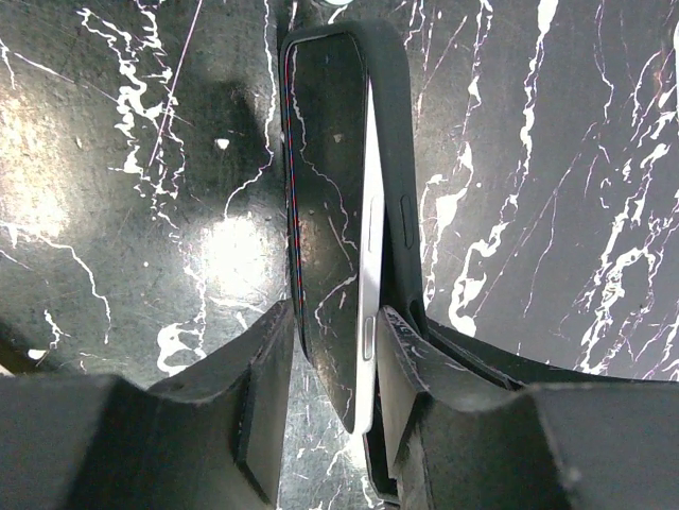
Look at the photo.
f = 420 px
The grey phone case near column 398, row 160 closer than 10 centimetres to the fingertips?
Yep

